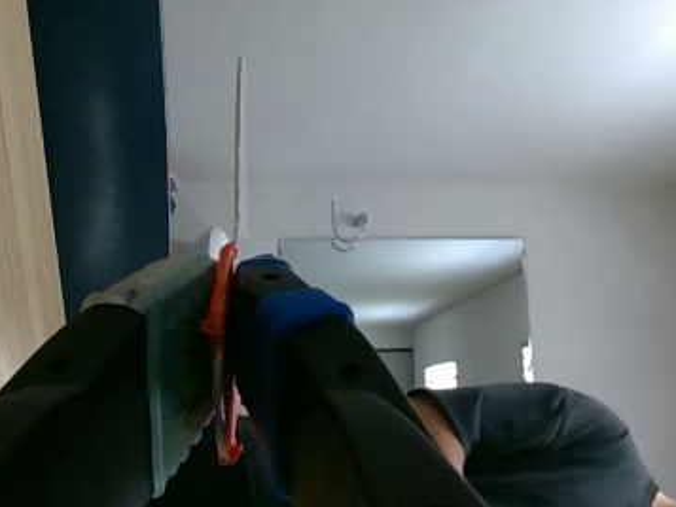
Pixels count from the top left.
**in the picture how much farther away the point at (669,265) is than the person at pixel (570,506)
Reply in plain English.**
Just about 2.04 m.

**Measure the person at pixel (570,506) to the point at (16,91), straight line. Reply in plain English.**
About 0.86 m, straight-line.

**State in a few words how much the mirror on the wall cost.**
Can't tell from the photo

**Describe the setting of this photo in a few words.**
Indoors, in a white-walled room

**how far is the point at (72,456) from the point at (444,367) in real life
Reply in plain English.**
I get 3.65 m.

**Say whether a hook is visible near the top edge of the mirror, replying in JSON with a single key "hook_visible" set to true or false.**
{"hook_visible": true}

